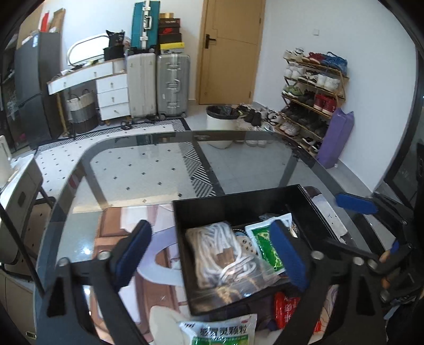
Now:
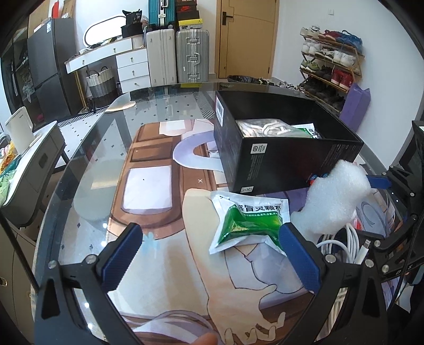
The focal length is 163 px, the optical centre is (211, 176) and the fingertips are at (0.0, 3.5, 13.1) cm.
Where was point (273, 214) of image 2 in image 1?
[236, 339]
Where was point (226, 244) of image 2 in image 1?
out of view
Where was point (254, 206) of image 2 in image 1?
[219, 328]
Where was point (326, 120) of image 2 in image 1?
[302, 204]
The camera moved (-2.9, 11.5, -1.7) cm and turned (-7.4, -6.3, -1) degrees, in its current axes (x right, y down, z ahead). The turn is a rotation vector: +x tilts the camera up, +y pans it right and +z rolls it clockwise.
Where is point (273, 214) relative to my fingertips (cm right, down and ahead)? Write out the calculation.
Same point in image 1: (236, 339)
Lens distortion: too large to triangulate
Depth by eye ≈ 13.8 cm
Right of the camera ≈ 5.7 cm
Down from the camera ≈ 3.5 cm
From the fingertips = (right, down, depth) - fingertips = (5.7, 3.5, 13.8) - (0.0, 3.5, 13.1) = (5.7, 0.0, 0.7) cm
Between the fingers? no
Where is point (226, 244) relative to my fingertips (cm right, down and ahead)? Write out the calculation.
Same point in image 1: out of view, so can't triangulate
Depth by eye ≈ 12.5 cm
Right of the camera ≈ 1.3 cm
Down from the camera ≈ 5.5 cm
From the fingertips = (right, down, depth) - fingertips = (1.3, 5.5, 12.5) - (0.0, 3.5, 13.1) = (1.3, 2.0, -0.6) cm
Between the fingers? no
